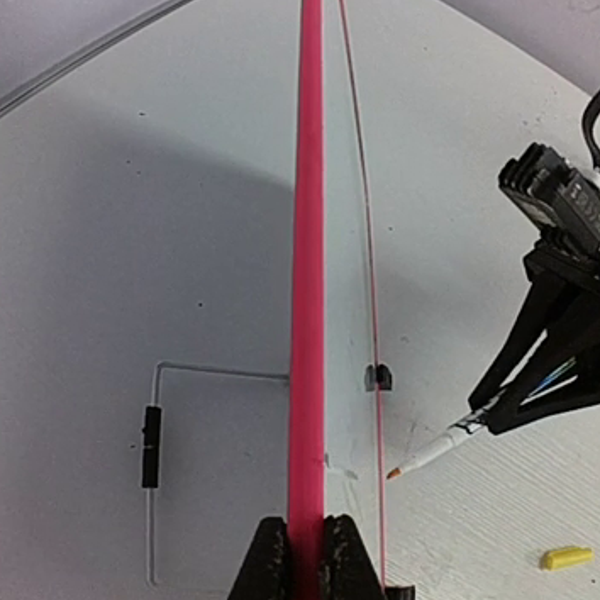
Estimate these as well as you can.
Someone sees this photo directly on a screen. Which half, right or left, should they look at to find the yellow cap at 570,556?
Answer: Right
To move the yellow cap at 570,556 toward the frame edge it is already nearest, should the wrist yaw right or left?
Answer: Left
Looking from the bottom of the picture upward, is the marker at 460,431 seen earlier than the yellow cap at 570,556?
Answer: No
